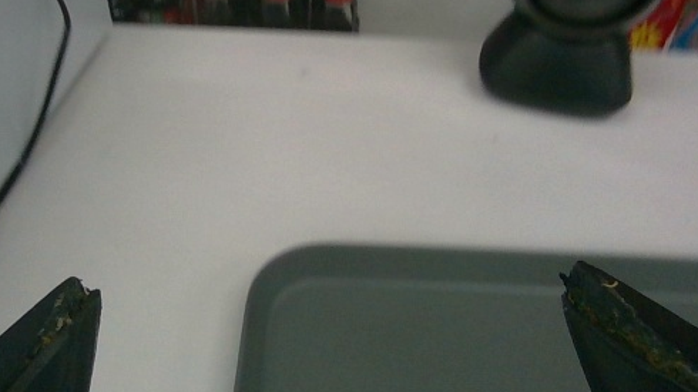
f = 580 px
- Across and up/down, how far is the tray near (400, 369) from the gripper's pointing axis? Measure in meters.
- The alignment correction needed for the tray near (400, 369) in the gripper's own frame is 0.046 m to the right and 0.124 m down.
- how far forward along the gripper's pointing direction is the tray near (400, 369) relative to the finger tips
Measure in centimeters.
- 8.4 cm ahead.
